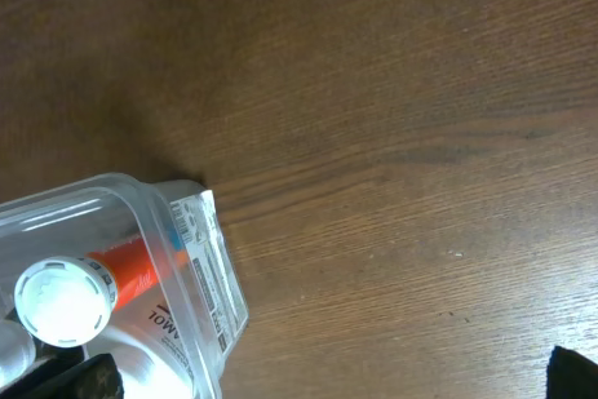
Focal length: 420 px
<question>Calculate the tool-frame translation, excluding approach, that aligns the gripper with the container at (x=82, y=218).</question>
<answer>left: 17cm and down: 5cm</answer>
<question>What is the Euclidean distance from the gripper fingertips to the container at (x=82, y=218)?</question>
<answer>27cm</answer>
